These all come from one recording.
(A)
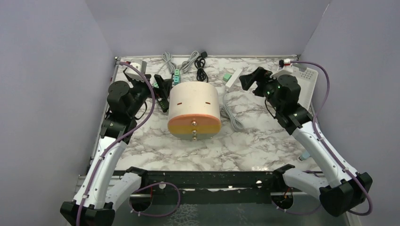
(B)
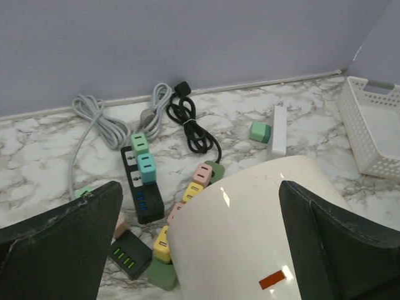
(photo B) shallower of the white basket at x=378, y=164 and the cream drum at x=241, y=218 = the cream drum
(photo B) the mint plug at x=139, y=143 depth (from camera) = 50.5 cm
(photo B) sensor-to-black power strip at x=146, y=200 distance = 48.6 cm
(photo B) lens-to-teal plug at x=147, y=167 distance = 47.4 cm
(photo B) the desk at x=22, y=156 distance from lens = 54.5 cm
